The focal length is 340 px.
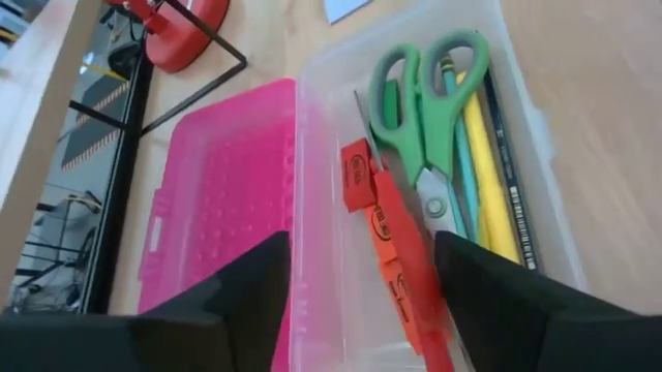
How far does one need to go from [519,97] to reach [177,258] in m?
0.27

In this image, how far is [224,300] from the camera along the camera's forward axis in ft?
0.21

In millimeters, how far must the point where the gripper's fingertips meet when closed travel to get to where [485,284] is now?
41

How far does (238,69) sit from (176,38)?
5.23 inches

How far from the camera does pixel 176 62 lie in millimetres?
425

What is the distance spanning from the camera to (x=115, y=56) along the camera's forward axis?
19.07 inches

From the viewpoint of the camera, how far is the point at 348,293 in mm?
196

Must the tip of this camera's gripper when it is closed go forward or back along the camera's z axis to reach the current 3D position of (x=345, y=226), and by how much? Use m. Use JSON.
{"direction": "forward", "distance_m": 0.103}

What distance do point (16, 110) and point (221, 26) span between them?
0.883ft

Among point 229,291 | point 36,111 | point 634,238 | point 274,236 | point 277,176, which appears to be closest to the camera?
point 229,291

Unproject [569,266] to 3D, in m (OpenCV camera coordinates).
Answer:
(0.102, 0.033, 0.144)

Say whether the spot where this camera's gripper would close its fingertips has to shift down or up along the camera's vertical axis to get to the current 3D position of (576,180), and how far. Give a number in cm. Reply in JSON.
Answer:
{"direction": "up", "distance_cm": 2.3}

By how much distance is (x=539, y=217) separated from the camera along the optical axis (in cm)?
15.6

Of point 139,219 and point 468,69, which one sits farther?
point 139,219

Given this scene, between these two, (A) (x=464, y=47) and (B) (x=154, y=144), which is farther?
(B) (x=154, y=144)

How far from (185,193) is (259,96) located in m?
0.11

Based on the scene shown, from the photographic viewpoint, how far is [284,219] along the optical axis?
0.24 m

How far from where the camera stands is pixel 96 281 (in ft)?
1.15

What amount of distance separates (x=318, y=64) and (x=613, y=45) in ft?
0.54

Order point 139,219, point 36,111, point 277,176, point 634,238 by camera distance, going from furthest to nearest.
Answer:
point 139,219 → point 277,176 → point 36,111 → point 634,238

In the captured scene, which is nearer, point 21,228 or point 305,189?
point 21,228

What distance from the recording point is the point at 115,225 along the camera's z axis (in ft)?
1.25

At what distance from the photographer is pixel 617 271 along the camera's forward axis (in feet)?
0.44

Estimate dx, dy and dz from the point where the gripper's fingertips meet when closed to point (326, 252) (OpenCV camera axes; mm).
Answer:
(-15, 21, 102)

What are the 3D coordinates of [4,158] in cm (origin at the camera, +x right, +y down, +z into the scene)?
(-17.3, -1.6, 17.5)

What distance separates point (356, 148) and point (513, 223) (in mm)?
99

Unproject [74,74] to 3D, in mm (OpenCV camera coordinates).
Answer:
(-152, -67, 195)
